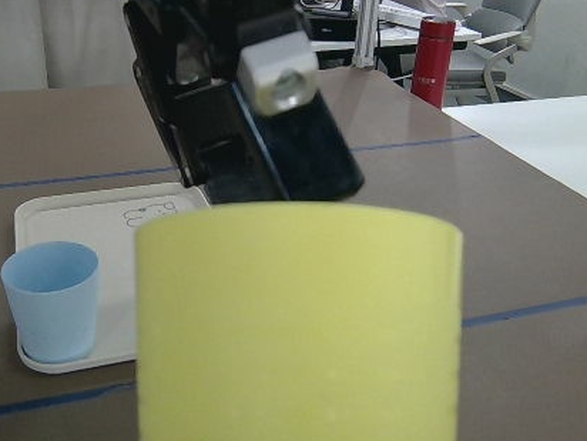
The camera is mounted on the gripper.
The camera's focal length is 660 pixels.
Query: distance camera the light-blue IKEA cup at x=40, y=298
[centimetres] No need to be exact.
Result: ~50cm
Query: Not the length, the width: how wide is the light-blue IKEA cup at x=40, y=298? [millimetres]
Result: ~67mm
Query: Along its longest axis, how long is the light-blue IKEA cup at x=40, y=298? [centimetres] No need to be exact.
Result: ~10cm
